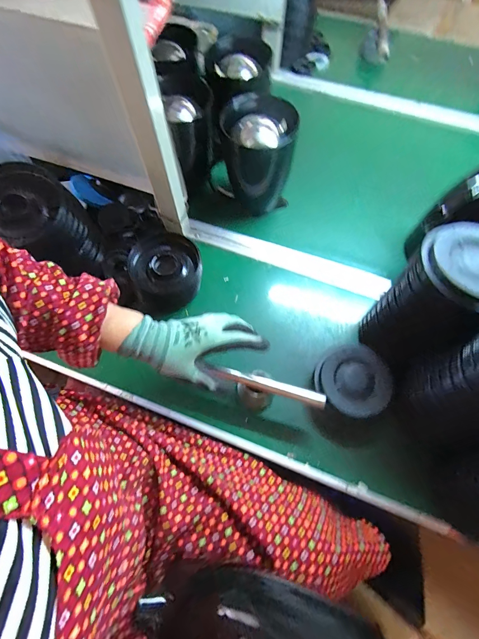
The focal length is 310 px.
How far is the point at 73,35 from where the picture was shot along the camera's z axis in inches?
15.55

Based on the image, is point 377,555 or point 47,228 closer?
point 377,555

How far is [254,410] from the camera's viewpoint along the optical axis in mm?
509

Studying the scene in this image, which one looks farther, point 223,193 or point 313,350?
point 223,193

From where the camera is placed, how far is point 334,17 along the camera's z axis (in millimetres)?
986

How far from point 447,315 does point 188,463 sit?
0.382m

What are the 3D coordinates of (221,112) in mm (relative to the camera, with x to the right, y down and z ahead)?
(-31, -358, 539)

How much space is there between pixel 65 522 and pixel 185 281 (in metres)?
0.386

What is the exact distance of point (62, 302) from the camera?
347mm

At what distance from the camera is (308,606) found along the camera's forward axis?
27.4 centimetres

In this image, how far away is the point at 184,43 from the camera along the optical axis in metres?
0.606

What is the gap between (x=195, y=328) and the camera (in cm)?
40.0

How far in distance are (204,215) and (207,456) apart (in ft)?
1.693

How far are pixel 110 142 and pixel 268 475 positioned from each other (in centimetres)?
66.5

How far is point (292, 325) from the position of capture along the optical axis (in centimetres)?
56.9

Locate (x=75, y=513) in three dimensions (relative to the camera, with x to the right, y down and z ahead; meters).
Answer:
(-0.113, 0.133, 0.215)

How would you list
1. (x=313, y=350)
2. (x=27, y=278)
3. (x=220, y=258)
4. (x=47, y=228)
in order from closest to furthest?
(x=27, y=278) < (x=47, y=228) < (x=313, y=350) < (x=220, y=258)

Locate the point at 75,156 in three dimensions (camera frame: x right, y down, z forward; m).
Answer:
(-0.337, -0.334, 0.640)

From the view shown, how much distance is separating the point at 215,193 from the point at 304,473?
57.2 centimetres

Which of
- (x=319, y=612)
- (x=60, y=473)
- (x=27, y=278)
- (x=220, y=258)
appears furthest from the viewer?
(x=220, y=258)

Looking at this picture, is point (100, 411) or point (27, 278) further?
point (100, 411)

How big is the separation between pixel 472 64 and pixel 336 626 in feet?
4.361

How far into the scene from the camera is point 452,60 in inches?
35.61
